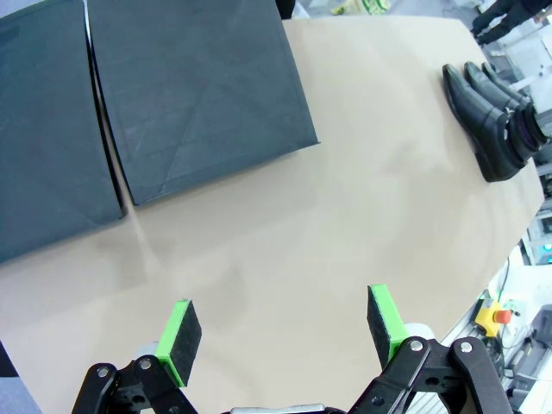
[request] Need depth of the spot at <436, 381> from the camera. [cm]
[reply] approximately 8.6 centimeters
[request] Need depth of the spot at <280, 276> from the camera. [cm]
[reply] approximately 37.9 centimeters
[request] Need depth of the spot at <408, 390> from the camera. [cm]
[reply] approximately 7.2 centimeters
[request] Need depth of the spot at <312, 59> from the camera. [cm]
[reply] approximately 45.2 centimeters
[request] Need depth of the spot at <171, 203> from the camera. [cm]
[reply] approximately 34.7 centimeters
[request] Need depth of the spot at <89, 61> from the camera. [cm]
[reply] approximately 24.1 centimeters
